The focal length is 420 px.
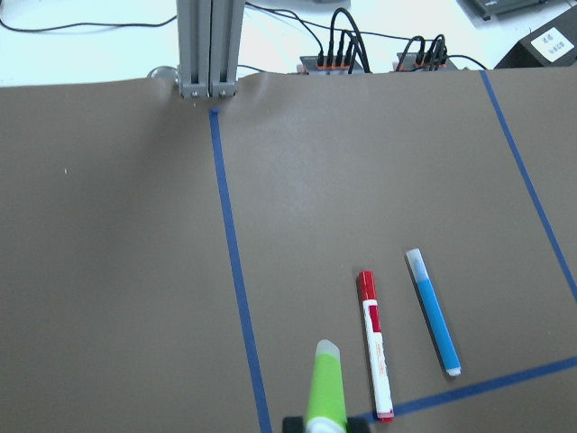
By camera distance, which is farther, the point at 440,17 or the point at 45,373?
the point at 440,17

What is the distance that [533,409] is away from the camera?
414 millimetres

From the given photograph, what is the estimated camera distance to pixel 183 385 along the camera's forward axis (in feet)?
1.22

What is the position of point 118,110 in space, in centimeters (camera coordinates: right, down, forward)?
(-20.1, -12.4, 49.2)

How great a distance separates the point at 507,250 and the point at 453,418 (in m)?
0.21

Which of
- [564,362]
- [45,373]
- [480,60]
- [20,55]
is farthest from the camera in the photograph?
[480,60]

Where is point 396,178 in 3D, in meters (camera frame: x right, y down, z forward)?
(0.133, -0.046, 0.514)

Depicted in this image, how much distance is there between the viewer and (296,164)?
1.636 ft

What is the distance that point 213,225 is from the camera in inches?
17.60

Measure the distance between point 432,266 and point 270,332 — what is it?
0.651 ft

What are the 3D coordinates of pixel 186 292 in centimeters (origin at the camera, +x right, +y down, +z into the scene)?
(-10.1, 7.7, 41.0)

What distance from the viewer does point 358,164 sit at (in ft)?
1.69

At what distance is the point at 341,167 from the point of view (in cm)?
50.8

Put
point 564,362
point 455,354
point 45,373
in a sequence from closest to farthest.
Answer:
point 45,373 → point 455,354 → point 564,362

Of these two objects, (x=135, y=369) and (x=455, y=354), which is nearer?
(x=135, y=369)

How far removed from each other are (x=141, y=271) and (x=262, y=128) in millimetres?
222

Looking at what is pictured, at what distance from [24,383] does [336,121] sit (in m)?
0.43

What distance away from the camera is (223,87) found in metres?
0.44

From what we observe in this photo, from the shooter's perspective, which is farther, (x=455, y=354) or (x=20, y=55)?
(x=20, y=55)

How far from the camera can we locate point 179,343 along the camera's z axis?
0.39m

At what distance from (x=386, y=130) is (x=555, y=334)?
307 mm

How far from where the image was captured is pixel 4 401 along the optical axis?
1.132 ft

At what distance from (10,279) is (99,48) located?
432 mm
